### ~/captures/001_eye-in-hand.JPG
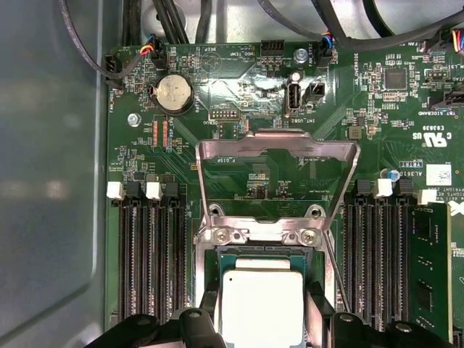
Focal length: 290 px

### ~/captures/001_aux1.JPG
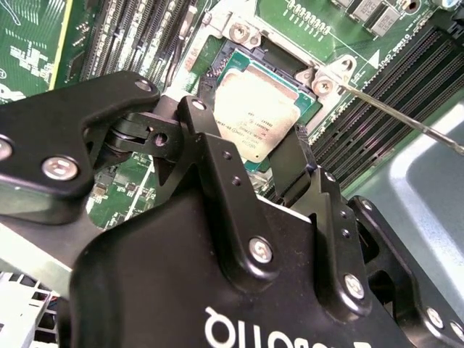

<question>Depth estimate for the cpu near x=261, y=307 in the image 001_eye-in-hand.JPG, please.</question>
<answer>The depth is 15 cm.</answer>
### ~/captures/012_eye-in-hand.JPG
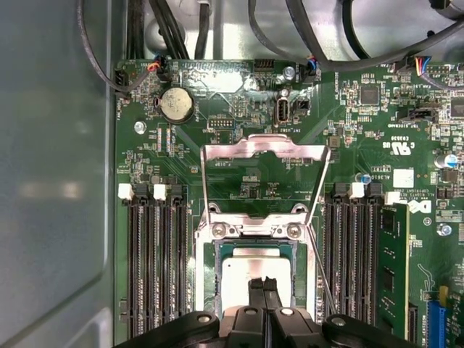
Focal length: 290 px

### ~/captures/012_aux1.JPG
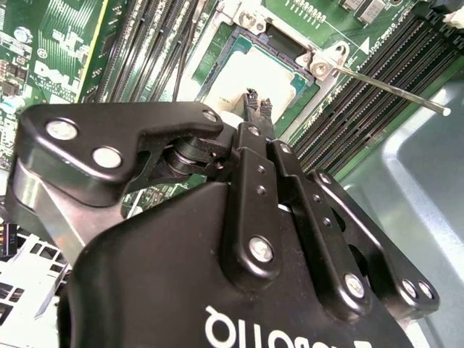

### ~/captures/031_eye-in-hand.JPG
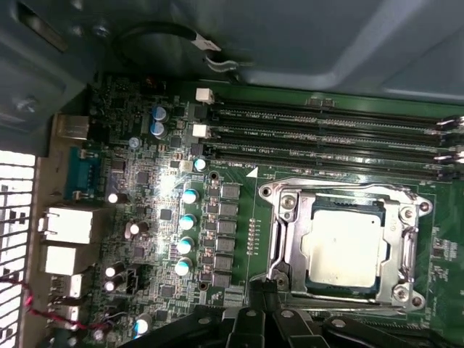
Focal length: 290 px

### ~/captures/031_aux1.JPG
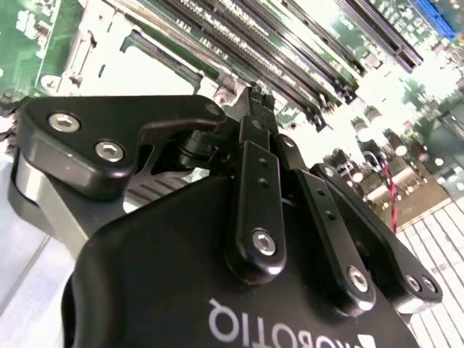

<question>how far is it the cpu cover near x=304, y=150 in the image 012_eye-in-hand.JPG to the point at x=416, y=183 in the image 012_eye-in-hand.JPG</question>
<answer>Best guess: 10 cm.</answer>
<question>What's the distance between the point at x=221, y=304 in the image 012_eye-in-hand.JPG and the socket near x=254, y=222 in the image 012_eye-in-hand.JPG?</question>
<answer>~6 cm</answer>
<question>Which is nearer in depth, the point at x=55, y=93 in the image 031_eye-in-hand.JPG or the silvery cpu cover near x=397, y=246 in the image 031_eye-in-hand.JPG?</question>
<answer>The point at x=55, y=93 in the image 031_eye-in-hand.JPG is in front.</answer>
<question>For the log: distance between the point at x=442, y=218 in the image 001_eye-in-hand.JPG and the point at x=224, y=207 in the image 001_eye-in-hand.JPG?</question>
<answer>Roughly 10 cm in a straight line.</answer>
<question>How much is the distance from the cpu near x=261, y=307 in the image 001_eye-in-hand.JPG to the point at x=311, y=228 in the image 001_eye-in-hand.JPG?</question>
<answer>I get 5 cm.</answer>
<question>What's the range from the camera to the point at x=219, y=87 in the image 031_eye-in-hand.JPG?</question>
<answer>Roughly 17 cm from the viewpoint.</answer>
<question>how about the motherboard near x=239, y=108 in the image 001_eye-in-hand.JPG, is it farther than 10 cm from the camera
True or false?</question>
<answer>True</answer>
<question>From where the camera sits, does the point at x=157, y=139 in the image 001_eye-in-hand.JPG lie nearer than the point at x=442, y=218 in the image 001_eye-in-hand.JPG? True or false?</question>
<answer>False</answer>
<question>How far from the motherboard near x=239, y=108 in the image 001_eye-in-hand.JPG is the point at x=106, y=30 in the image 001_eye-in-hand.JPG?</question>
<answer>They're about 9 cm apart.</answer>
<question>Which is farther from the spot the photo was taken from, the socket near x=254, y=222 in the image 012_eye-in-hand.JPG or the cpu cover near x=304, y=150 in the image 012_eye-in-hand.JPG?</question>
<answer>The farther one is the socket.</answer>
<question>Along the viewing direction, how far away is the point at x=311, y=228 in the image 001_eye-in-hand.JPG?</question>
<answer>It's roughly 15 cm from the lens.</answer>
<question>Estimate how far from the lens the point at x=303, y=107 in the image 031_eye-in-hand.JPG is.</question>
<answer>Somewhere near 17 cm.</answer>
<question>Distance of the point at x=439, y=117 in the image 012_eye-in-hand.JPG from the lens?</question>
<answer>Its depth is about 18 cm.</answer>
